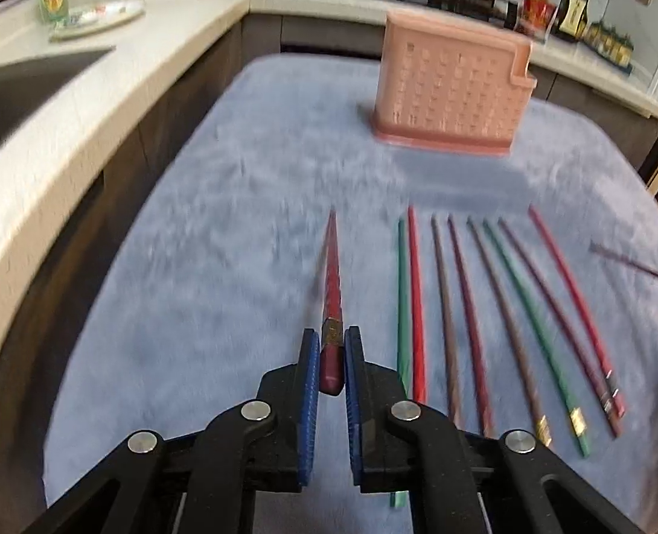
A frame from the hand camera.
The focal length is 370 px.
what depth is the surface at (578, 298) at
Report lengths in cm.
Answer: approx. 28.6 centimetres
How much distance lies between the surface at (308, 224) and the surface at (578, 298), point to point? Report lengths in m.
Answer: approx. 0.258 metres
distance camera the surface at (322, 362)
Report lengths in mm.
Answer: approx. 116 millimetres
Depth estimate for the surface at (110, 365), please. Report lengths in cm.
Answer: approx. 21.9 centimetres
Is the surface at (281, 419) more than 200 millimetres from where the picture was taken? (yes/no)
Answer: no
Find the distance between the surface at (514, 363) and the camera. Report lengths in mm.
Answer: approx. 248 millimetres
